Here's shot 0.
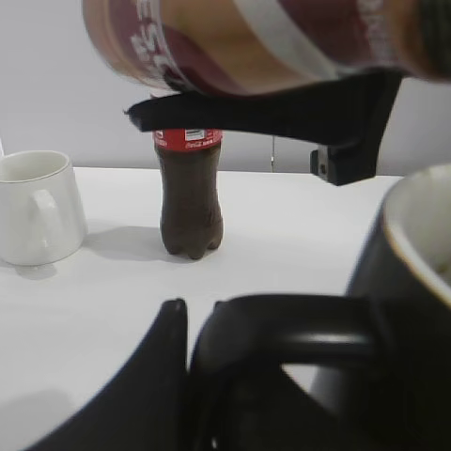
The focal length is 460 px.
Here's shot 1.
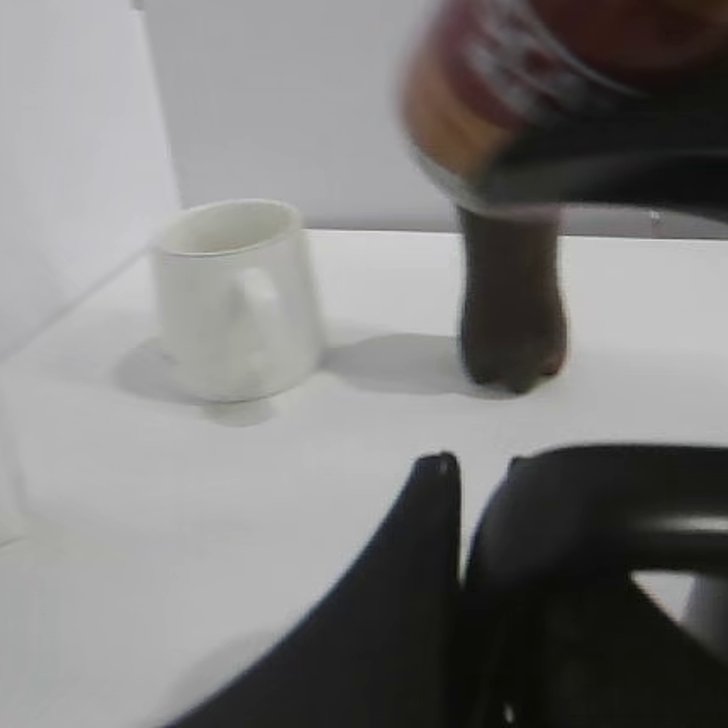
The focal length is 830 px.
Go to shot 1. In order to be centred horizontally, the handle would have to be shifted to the left.
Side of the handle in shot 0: left.
